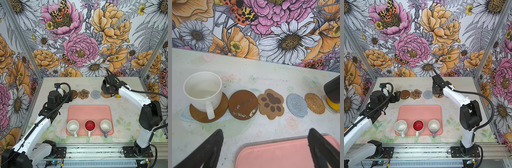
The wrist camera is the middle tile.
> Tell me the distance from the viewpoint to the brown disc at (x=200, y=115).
11.1 inches
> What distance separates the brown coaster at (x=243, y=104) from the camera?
13.5 inches
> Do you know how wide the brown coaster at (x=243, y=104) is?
4.2 inches
